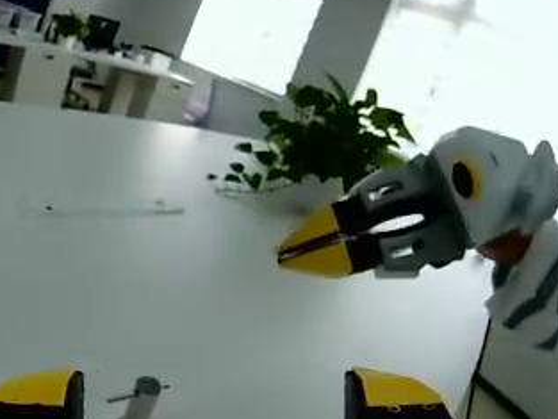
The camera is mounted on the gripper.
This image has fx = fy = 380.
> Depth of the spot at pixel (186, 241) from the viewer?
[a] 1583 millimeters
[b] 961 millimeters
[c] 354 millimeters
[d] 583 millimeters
d
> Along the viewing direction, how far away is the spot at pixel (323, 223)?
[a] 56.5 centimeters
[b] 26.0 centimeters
b
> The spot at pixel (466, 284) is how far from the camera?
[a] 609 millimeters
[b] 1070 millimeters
b
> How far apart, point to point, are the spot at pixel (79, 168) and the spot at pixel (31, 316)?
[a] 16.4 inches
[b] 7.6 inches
a
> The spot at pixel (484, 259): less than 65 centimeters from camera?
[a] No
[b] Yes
a
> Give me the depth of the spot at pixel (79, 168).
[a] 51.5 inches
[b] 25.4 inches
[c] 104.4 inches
b
